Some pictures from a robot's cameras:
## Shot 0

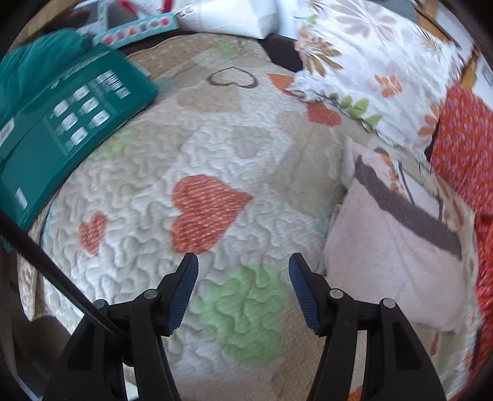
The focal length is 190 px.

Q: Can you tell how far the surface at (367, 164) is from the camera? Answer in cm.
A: I'd estimate 28.7 centimetres.
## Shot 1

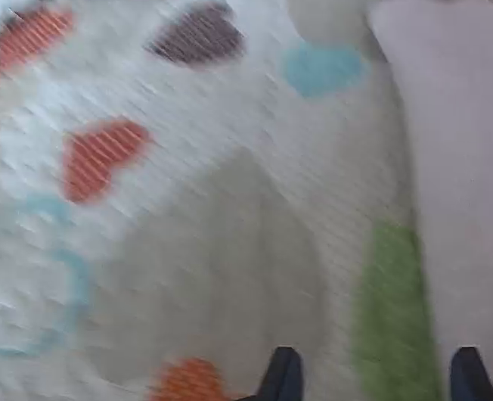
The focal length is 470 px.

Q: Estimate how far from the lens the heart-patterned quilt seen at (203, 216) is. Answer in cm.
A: Depth: 22.8 centimetres.
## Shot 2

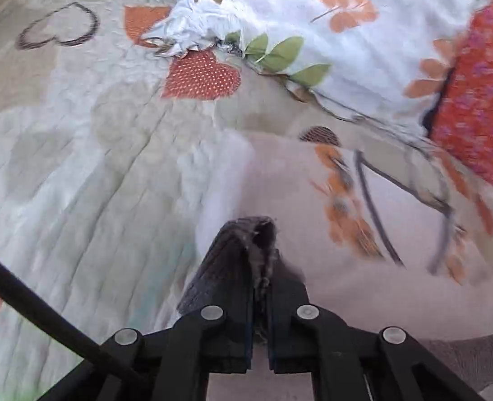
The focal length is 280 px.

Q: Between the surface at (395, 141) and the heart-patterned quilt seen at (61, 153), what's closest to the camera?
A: The heart-patterned quilt seen at (61, 153), by the look of it.
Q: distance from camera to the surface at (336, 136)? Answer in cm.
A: It's roughly 31.9 centimetres from the lens.
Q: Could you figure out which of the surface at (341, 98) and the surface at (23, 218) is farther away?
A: the surface at (341, 98)
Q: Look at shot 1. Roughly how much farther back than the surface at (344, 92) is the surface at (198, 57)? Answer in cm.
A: That's about 4.4 centimetres.
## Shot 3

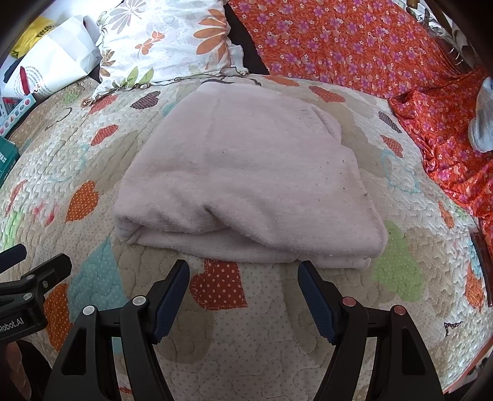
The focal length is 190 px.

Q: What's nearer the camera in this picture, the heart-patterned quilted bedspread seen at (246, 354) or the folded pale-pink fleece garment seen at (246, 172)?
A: The heart-patterned quilted bedspread is nearer.
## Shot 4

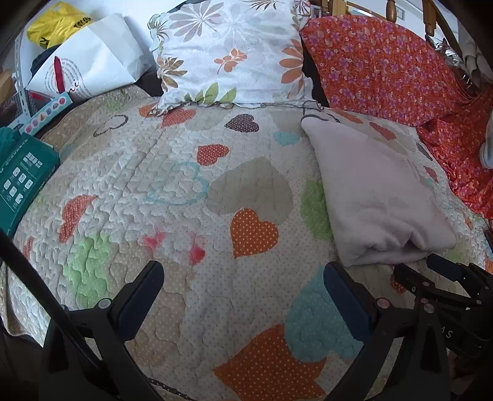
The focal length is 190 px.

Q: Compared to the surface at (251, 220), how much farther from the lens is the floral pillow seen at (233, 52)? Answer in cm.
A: Around 14.0 centimetres deeper.
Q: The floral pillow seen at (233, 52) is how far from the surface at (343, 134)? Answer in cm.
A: About 33.2 centimetres apart.
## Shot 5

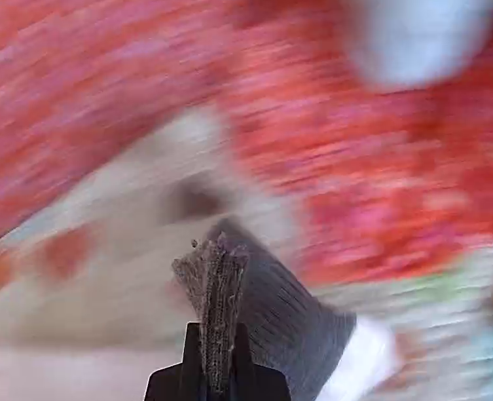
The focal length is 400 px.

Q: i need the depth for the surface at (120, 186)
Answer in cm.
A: It's about 50.4 centimetres away.
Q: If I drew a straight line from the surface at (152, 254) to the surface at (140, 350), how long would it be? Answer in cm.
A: Close to 10.8 centimetres.
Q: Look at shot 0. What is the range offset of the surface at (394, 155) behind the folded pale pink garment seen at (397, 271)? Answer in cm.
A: Roughly 14.2 centimetres farther from the camera.
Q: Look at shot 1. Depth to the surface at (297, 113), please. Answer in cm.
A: 26.4 centimetres from the camera.
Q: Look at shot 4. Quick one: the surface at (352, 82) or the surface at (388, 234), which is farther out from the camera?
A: Farther: the surface at (352, 82)
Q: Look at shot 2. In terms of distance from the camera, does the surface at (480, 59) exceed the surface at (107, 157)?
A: yes
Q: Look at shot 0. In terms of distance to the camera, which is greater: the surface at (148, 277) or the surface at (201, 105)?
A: The surface at (201, 105), by depth.
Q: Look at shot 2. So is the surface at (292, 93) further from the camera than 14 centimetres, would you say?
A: yes
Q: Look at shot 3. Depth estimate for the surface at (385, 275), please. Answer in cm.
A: Roughly 13.5 centimetres.
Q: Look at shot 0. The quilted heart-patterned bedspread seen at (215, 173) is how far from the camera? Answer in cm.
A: 21.8 centimetres.
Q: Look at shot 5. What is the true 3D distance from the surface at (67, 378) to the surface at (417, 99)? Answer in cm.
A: Straight line: 43.8 centimetres.
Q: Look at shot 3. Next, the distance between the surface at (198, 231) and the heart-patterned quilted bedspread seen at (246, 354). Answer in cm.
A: About 9.1 centimetres apart.
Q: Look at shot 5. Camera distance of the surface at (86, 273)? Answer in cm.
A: 41.3 centimetres or so.
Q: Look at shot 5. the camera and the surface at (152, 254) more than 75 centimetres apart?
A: no
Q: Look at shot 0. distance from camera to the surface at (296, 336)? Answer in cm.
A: I'd estimate 14.2 centimetres.
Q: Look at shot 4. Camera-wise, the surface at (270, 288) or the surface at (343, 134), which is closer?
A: Should be the surface at (270, 288).
